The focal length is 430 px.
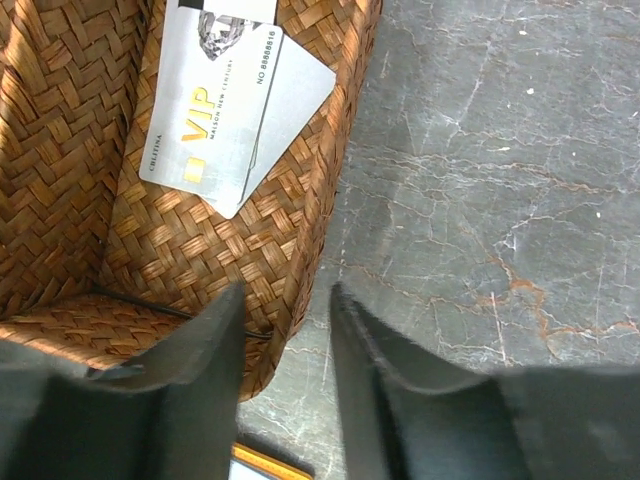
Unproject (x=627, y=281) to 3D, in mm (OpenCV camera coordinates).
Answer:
(137, 19, 201)

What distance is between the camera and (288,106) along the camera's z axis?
0.20m

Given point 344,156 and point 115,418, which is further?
point 344,156

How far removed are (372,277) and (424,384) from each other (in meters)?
0.14

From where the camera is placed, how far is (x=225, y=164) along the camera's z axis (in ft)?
0.68

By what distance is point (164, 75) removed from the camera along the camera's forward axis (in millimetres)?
206

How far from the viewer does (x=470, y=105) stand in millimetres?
200

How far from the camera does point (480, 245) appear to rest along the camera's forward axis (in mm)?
204

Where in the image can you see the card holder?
(270, 468)

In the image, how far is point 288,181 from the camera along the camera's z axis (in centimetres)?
20.6

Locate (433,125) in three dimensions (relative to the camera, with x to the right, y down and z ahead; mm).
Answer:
(52, -53, 202)

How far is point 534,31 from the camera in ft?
0.65

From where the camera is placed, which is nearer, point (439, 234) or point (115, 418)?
point (115, 418)

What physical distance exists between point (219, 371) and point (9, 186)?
112mm

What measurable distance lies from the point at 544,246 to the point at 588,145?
48 millimetres

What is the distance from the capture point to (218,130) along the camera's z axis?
0.21m

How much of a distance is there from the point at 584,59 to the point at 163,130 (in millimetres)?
195

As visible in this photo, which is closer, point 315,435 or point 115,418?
point 115,418
